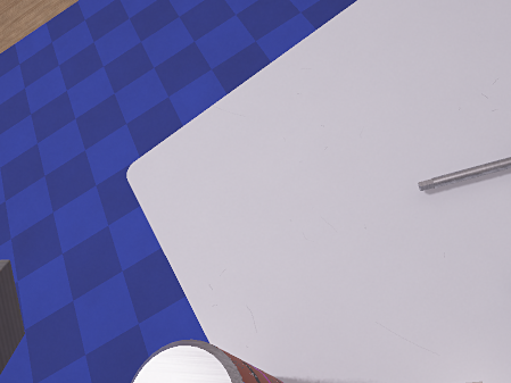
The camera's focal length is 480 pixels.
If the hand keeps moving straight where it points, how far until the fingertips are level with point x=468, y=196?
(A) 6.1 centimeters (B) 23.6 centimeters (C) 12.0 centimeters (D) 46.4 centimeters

B

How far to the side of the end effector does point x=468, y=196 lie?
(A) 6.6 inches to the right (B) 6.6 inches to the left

A

